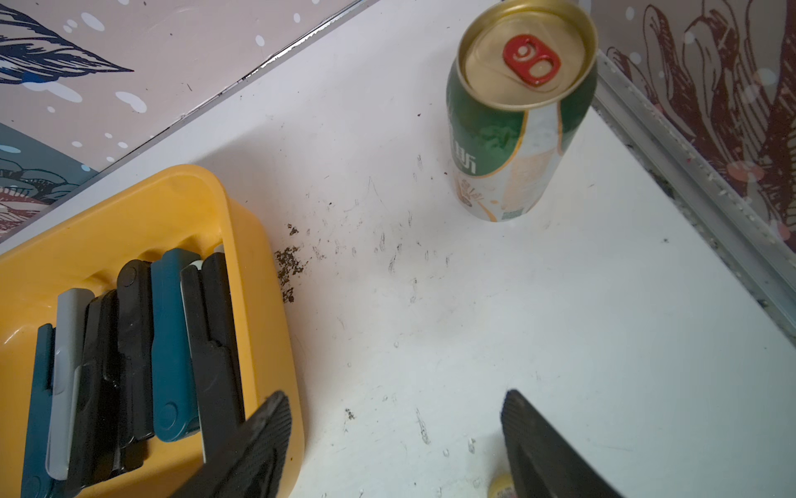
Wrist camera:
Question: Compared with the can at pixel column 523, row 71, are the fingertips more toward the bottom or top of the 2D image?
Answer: The fingertips are closer to the bottom edge than the can at pixel column 523, row 71.

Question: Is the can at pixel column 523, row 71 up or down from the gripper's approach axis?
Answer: The gripper should go up.

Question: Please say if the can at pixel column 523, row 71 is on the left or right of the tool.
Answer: Confirmed: right.

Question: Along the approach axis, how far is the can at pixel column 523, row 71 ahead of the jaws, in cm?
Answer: 7 cm or so.

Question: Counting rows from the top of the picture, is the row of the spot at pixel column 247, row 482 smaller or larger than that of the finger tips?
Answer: The row number is larger for the spot at pixel column 247, row 482.

